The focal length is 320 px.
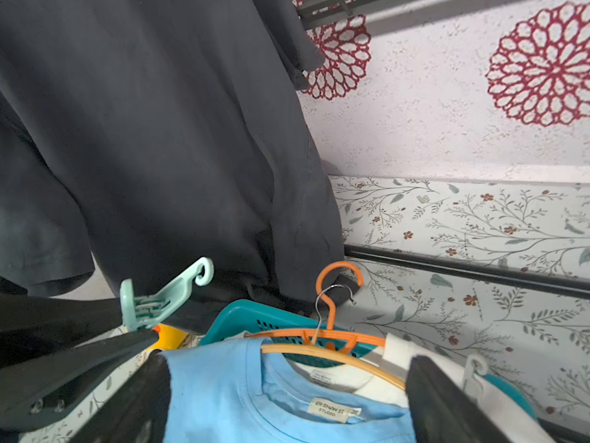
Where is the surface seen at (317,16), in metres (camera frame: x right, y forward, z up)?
(0.032, 0.435, 0.274)

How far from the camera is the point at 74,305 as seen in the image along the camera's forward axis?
0.18 meters

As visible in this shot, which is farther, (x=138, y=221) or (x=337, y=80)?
(x=337, y=80)

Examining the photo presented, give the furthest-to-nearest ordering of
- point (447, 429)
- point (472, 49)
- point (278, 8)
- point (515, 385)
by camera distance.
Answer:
1. point (472, 49)
2. point (278, 8)
3. point (515, 385)
4. point (447, 429)

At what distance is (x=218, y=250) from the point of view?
0.45 metres

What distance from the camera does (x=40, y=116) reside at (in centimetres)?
28.0

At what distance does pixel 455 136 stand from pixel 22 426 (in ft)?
2.12

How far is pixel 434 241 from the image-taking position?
528 mm

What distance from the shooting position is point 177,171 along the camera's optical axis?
0.38 m

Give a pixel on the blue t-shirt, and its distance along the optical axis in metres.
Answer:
(257, 433), 0.305 metres

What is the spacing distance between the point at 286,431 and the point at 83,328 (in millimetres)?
204

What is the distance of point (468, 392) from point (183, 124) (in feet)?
1.16

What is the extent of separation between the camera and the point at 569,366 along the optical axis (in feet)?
1.18

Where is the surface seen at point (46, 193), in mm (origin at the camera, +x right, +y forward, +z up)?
(-228, 286, 24)

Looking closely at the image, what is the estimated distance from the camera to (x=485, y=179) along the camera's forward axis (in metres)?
0.60

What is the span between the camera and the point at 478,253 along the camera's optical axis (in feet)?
1.58

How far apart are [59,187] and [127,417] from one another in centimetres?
30.0

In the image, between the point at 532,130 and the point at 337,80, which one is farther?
the point at 337,80
